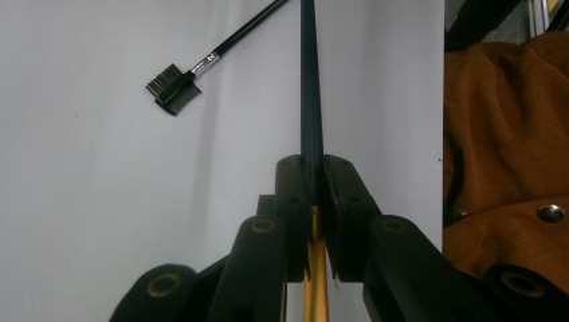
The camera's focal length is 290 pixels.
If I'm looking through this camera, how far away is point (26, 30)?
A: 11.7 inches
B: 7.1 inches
B
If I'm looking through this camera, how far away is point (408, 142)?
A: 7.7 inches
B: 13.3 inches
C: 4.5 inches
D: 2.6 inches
A
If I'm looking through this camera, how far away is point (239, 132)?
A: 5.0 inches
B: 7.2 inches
B
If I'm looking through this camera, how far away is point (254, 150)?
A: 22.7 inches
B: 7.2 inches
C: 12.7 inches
B
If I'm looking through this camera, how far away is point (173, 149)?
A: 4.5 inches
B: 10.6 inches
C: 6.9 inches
C
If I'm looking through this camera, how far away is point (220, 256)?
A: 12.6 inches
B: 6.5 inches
B
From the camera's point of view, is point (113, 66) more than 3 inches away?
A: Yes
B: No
A
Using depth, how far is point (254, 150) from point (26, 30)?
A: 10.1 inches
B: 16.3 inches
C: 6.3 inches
C
